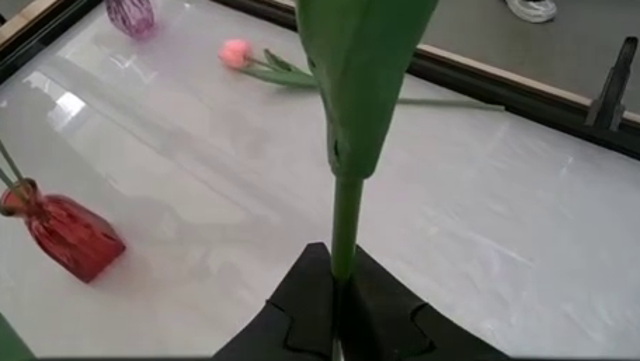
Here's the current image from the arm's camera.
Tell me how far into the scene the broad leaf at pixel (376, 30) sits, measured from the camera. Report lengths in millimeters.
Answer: Somewhere near 72 millimeters.
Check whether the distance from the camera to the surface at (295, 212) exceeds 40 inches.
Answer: no
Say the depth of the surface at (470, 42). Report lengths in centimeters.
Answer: 170.8 centimeters, roughly.
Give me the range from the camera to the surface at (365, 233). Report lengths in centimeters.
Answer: Looks like 40.1 centimeters.
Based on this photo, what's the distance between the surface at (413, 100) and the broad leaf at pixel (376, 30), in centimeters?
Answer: approx 41.0 centimeters
